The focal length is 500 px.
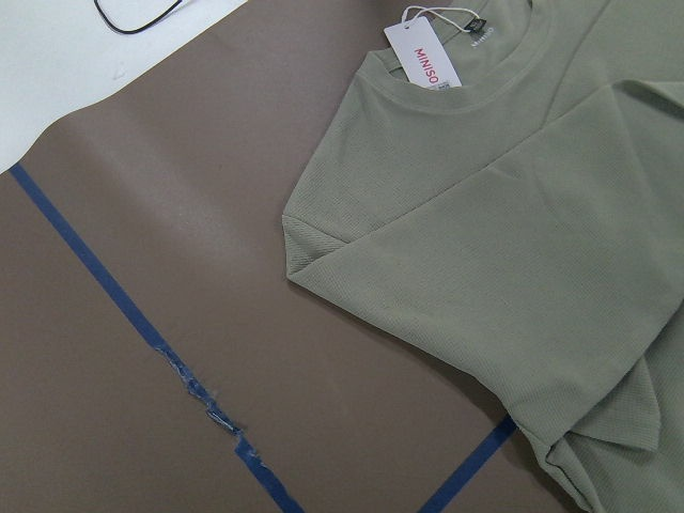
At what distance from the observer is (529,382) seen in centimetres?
32.3

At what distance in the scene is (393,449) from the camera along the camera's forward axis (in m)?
0.324

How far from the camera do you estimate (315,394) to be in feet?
1.102

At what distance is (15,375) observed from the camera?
34.2cm

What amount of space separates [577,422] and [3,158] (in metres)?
0.584

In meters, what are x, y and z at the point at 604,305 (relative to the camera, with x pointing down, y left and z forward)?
(0.032, -0.182, 0.346)

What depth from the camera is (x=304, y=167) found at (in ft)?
1.294

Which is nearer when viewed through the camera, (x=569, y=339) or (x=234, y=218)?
(x=569, y=339)

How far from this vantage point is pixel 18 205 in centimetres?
38.5

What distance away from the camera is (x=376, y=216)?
377 millimetres

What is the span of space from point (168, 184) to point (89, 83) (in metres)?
0.255

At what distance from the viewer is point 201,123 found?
40.8cm

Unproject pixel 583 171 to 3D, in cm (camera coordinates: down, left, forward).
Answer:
(-6.7, -18.4, 38.0)

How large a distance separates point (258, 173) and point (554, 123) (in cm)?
23.9

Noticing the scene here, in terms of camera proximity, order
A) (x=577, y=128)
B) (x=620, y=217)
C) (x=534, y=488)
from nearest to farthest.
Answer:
1. (x=534, y=488)
2. (x=620, y=217)
3. (x=577, y=128)

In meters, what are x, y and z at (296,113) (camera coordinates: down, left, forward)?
(-0.120, 0.038, 0.410)

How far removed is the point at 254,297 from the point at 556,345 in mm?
211

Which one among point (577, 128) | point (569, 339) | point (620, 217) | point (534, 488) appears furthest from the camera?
point (577, 128)

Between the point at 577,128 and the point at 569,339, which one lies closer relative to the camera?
the point at 569,339

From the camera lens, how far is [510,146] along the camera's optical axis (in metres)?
0.396

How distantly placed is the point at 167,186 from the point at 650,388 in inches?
14.71

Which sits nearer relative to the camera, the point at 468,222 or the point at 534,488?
the point at 534,488

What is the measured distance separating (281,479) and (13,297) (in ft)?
0.769
